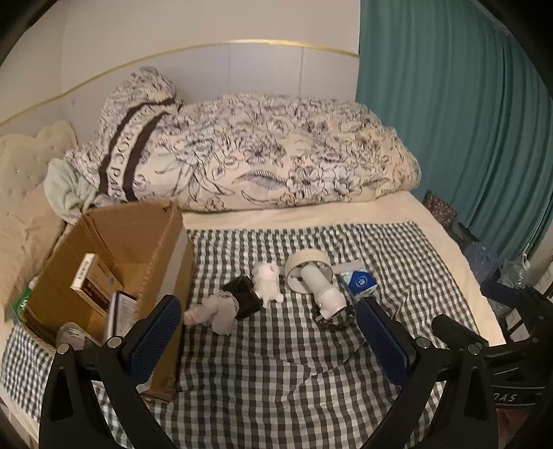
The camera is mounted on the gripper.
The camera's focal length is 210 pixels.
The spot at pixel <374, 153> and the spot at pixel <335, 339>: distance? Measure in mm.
582
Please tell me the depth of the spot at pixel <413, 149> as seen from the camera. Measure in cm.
120.4
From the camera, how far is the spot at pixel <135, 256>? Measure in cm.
38.6
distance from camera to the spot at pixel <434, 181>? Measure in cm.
139.8
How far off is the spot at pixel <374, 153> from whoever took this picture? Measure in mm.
600
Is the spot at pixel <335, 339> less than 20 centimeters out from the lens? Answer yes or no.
No.
